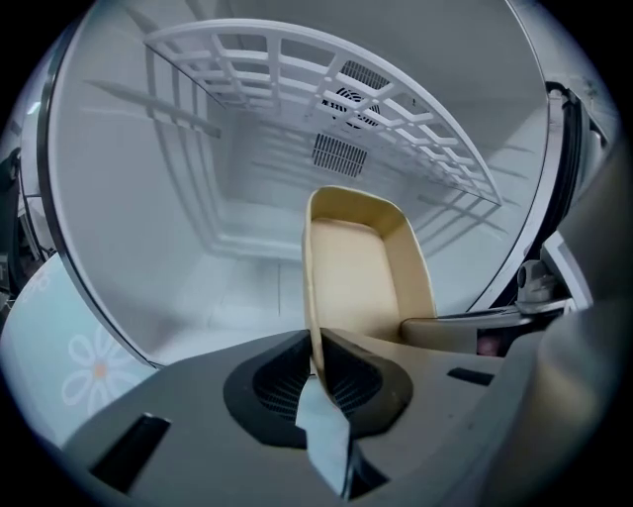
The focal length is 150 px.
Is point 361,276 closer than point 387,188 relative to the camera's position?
Yes

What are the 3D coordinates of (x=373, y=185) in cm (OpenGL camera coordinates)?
(10.2, 12.3, -24.6)

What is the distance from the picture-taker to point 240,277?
211 millimetres

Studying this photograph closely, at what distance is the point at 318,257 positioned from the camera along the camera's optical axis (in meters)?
0.143

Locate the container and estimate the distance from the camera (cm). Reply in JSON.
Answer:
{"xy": [360, 272], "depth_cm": 14.6}

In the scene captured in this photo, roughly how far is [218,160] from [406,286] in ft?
0.898

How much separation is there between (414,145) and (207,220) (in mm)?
366

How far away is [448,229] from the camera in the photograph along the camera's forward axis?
194mm

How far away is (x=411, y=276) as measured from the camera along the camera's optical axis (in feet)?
0.458

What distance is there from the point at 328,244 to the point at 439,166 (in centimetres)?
26.5

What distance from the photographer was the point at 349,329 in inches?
5.04

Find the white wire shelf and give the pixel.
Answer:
(326, 70)

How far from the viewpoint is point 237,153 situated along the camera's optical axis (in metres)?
0.176

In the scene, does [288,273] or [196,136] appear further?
[288,273]

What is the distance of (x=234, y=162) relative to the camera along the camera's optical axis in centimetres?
18.1

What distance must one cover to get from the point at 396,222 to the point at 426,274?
64 mm

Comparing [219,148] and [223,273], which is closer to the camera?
[219,148]

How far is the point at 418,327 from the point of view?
0.398 ft

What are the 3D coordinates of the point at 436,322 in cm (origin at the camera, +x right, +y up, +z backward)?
(11.1, -6.3, -11.0)
